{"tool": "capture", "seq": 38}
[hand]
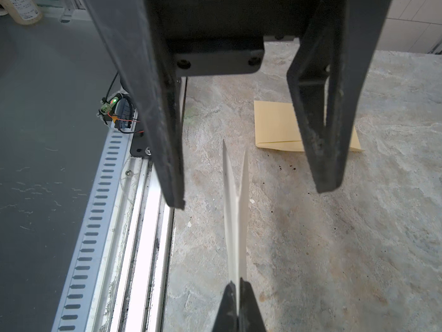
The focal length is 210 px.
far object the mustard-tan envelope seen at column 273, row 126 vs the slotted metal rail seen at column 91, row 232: the mustard-tan envelope
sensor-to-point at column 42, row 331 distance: 28 cm
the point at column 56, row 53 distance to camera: 50 cm
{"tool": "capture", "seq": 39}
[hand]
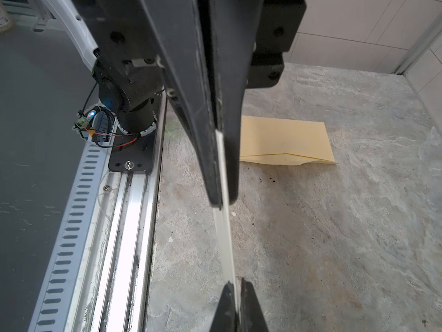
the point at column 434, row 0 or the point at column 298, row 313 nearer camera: the point at column 298, row 313
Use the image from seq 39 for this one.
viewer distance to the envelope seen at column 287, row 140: 47 cm
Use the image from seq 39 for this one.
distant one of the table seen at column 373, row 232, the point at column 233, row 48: the table seen at column 373, row 232
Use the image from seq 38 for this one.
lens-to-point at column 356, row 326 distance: 28 cm
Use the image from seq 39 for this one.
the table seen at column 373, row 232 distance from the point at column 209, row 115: 44 cm
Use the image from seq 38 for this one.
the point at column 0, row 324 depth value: 28 cm
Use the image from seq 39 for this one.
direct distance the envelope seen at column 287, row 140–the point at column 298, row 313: 30 cm
